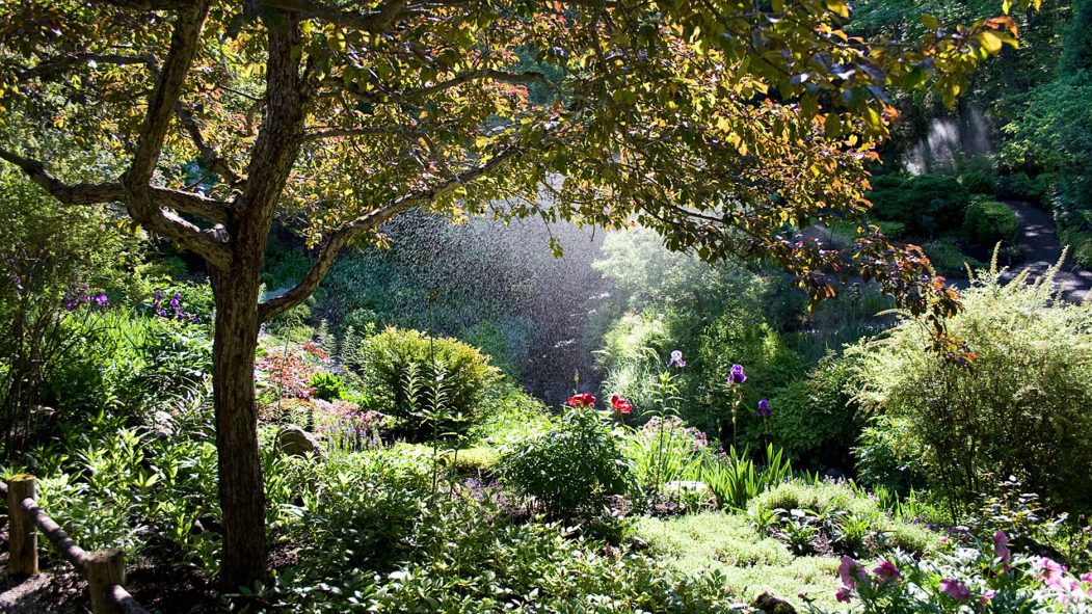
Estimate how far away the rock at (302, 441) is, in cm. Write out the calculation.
Opposite edges: (278, 447), (326, 451)
Real span ≈ 35.6 cm
Apparent span = √((326 − 278)² + (451 − 447)²) = 48 px
Focal length ≈ 710 px
Distance from the camera = focal length × real span ÷ apparent span = 710 × 35.6 ÷ 48 = 526.6 cm
